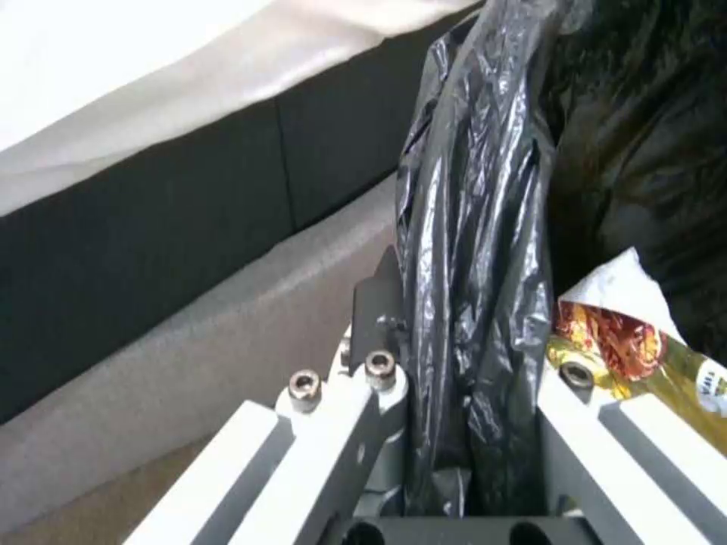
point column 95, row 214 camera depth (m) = 0.248
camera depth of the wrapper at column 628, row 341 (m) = 0.207
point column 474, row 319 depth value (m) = 0.097
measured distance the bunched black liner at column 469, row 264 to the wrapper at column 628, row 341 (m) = 0.165
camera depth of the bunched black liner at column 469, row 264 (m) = 0.100
